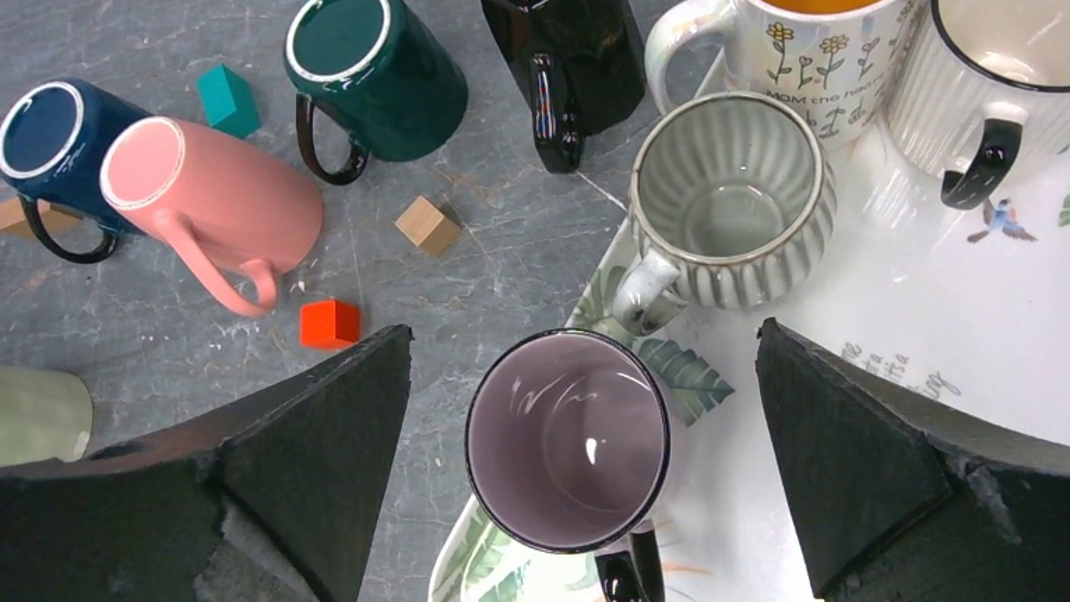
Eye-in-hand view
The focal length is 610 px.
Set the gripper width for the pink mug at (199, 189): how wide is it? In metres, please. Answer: Probably around 0.077 m.
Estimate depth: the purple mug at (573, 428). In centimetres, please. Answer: It's roughly 32.9 cm from the lens.
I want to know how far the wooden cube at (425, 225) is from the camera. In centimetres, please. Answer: Approximately 37.1 cm.
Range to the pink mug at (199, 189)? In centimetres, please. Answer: Close to 33.7 cm.
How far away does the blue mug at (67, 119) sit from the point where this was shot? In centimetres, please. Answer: Looks like 38.5 cm.
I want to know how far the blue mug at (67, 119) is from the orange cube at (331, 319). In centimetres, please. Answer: roughly 22.0 cm
